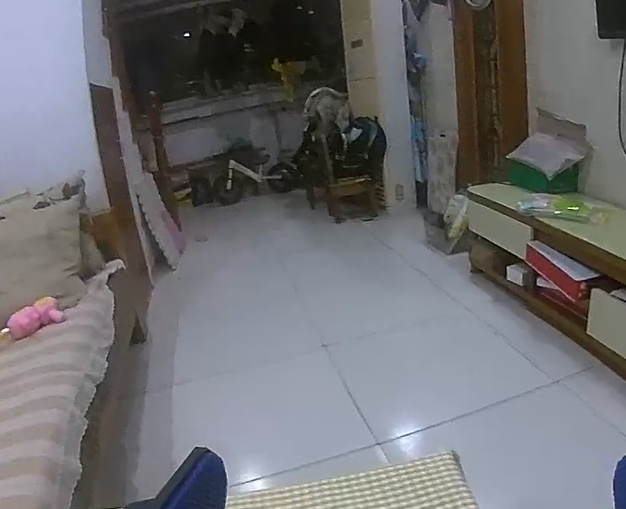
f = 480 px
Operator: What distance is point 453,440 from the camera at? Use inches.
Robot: 46.5
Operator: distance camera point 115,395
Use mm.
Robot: 1414
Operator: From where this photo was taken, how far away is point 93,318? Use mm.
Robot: 1417
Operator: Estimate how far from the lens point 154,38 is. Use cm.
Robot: 416.7
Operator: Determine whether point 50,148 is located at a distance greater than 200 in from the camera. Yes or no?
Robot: no
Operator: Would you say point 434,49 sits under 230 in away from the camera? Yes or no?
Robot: yes
